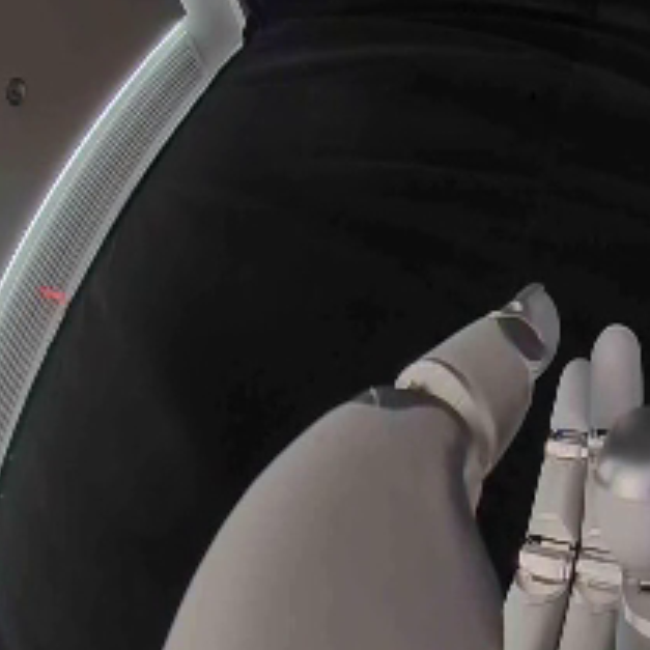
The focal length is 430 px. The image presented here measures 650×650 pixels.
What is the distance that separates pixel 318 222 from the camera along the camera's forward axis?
900 mm

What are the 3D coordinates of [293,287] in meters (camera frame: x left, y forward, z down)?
(0.060, 0.842, -0.058)

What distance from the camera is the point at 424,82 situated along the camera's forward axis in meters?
1.006

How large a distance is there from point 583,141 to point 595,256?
0.252m

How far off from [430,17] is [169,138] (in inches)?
35.30

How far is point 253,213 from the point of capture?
101.6 cm

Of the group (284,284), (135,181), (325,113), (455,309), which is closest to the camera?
(455,309)

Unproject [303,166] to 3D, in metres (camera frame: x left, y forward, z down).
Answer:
(0.061, 1.020, -0.299)

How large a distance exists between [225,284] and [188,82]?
90.8 centimetres

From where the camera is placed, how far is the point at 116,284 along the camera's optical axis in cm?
117.6

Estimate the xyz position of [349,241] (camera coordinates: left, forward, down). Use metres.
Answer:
(-0.045, 0.838, -0.130)

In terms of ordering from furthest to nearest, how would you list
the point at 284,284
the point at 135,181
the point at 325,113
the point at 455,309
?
the point at 135,181, the point at 325,113, the point at 284,284, the point at 455,309

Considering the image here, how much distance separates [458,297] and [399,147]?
36.7 centimetres

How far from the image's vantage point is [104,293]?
1.190 m

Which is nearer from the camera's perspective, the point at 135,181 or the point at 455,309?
the point at 455,309

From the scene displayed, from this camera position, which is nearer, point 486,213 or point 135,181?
point 486,213

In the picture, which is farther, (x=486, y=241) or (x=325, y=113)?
(x=325, y=113)

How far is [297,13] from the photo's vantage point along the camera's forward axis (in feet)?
4.866

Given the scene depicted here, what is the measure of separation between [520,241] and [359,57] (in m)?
0.752

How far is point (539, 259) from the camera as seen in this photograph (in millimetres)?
651

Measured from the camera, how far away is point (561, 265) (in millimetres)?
629

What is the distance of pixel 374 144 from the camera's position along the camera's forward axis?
954mm

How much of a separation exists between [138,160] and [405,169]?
3.263 ft
